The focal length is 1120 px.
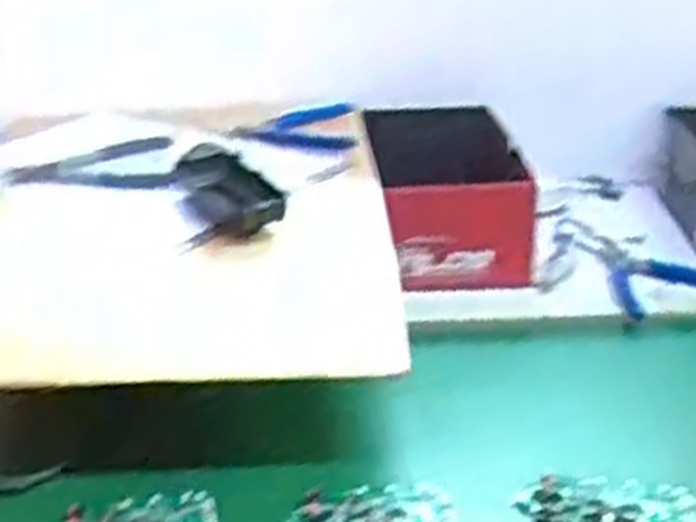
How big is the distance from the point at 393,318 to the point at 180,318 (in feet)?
0.461

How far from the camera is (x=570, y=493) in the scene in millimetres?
679

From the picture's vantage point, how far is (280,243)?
77.6cm

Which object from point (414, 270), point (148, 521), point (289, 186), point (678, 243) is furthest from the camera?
point (678, 243)

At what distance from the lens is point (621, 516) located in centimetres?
64.7

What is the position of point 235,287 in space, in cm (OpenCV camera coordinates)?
(-7.6, 1.8, 75.1)

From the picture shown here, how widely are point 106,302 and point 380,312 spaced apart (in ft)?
0.604

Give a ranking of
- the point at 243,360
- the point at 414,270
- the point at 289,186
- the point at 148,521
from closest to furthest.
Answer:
1. the point at 148,521
2. the point at 243,360
3. the point at 289,186
4. the point at 414,270

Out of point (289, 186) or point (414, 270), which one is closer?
point (289, 186)

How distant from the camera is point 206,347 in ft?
2.333

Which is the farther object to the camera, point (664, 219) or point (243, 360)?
point (664, 219)

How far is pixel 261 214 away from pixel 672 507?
12.97 inches

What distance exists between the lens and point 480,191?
3.014 ft

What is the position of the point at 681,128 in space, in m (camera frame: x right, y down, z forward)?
(0.295, -0.117, 1.015)

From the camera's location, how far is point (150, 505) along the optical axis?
0.656 m

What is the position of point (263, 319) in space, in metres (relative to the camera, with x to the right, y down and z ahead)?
(-0.055, 0.038, 0.727)

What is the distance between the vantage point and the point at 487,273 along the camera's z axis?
910mm

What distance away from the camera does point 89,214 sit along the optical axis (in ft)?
2.658

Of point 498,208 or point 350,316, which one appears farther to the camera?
point 498,208

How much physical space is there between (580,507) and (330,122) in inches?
18.43

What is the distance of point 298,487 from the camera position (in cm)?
68.9

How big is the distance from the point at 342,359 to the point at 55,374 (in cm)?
18.0

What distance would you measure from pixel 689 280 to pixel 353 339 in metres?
0.352
